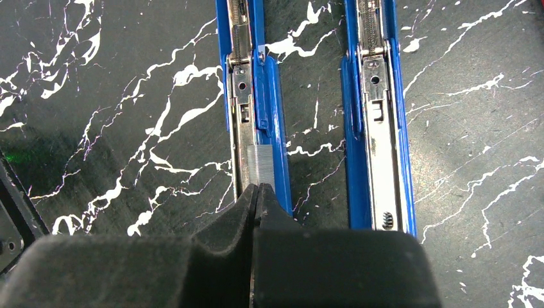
> Which of the point at <65, 167> and the point at <532, 246> is the camera farther from? Reply in plain English.
For the point at <65, 167> versus the point at <532, 246>, the deeper object is the point at <65, 167>.
> whats closer to the camera the point at <452, 170> or the point at <133, 170>
Reply in plain English.
Weighing the point at <452, 170> against the point at <133, 170> for camera distance, the nearer is the point at <452, 170>.
> How big is the depth gap between the point at <19, 240> and the point at <399, 165>? Reply in plain English.
Depth-wise, the point at <19, 240> exceeds the point at <399, 165> by 0.107 m.
> Please compute the straight-line distance between the point at <65, 167> and the point at <133, 170>. Reply in plain English.
The distance of the point at <65, 167> from the point at <133, 170> is about 0.070 m.
